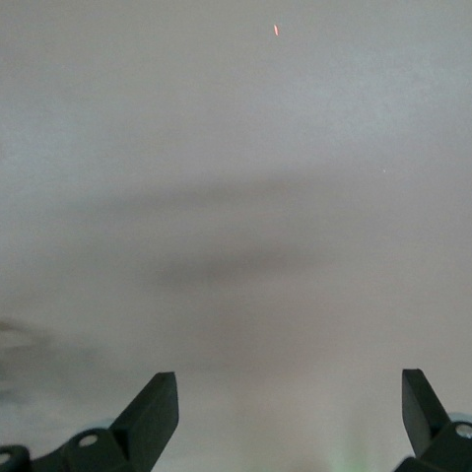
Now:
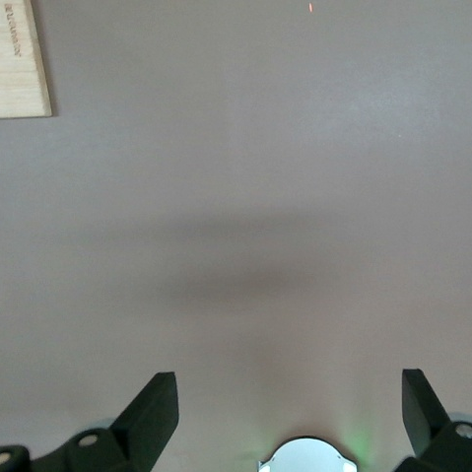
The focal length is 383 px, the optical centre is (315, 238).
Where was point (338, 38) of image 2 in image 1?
[308, 66]
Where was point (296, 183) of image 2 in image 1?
[269, 228]
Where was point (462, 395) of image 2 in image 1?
hidden
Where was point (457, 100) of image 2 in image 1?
[445, 129]
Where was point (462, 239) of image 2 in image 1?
[455, 280]
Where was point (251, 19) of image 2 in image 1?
[207, 47]
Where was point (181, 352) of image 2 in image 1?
hidden
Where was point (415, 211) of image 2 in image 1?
[403, 252]
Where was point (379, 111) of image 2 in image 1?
[359, 146]
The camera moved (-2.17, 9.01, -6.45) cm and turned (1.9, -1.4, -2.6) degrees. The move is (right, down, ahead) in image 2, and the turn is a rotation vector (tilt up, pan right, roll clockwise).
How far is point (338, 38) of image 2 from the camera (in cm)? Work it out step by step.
Match in image 1: (308, 66)
Lens distortion: small
With the camera's turn undone = (308, 66) rotated by (-1.9, 1.4, 2.6) degrees = (325, 81)
Shift in y = 81 - 38 = 43 px
Pixels from centre = 81 - 238 = -157 px
Depth = (focal length * move down - pixels from centre * move ahead) / shift = (383 * 9.01 - (-157) * (-6.45)) / 43 = (3450.83 - 1012.65) / 43 = 2438.18 / 43 = 56.7 cm
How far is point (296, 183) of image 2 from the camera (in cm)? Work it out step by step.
Match in image 1: (269, 228)
Lens distortion: small
With the camera's turn undone = (269, 228) rotated by (-1.9, 1.4, 2.6) degrees = (279, 239)
Shift in y = 239 - 183 = 56 px
Pixels from centre = 239 - 238 = 1 px
Depth = (focal length * move down - pixels from centre * move ahead) / shift = (383 * 9.01 - 1 * (-6.45)) / 56 = (3450.83 - (-6.45)) / 56 = 3457.28 / 56 = 61.7 cm
